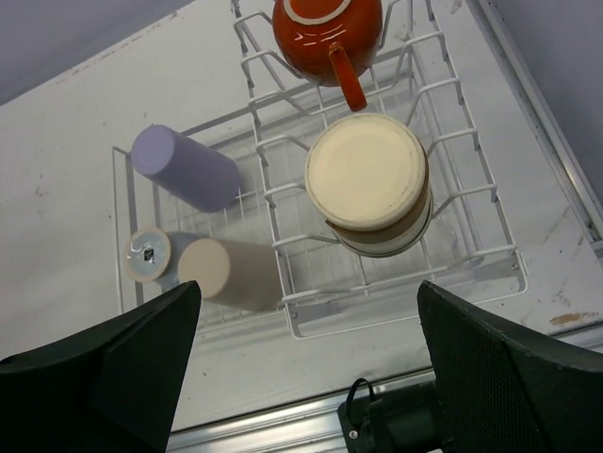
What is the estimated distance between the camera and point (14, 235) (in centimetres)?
68.9

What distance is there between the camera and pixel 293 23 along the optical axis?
25.8cm

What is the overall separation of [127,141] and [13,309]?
0.364 m

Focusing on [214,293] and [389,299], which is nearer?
[214,293]

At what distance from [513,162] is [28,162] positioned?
2.772 feet

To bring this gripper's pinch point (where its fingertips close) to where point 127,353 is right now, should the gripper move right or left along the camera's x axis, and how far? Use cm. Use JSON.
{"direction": "left", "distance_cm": 4.2}

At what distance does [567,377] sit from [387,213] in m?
0.128

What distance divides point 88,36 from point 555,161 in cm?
83.7

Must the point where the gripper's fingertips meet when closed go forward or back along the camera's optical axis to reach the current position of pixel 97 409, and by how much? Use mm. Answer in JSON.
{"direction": "back", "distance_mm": 74}

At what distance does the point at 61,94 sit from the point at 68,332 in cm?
46.1

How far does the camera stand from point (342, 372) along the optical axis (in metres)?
0.477

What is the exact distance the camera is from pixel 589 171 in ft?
1.482

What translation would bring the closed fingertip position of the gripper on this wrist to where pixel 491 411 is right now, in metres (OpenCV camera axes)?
(0.045, 0.025, -0.062)

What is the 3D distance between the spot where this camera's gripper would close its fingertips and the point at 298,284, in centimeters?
36.9

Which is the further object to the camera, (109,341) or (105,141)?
(105,141)

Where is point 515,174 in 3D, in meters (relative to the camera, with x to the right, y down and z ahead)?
(0.259, -0.073, 0.462)

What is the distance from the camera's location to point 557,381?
6.4 centimetres

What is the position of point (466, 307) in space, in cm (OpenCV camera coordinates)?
(4.6, 2.2, 10.8)

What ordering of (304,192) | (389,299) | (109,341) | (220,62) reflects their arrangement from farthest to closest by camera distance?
1. (220,62)
2. (304,192)
3. (389,299)
4. (109,341)

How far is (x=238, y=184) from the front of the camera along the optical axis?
521mm

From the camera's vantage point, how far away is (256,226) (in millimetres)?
550

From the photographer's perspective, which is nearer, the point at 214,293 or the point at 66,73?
the point at 214,293

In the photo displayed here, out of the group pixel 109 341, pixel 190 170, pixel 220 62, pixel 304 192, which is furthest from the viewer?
pixel 220 62

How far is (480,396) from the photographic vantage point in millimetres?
93

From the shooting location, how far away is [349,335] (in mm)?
484

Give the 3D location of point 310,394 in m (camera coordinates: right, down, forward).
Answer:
(0.002, 0.212, 0.483)

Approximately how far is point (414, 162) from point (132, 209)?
0.554 meters
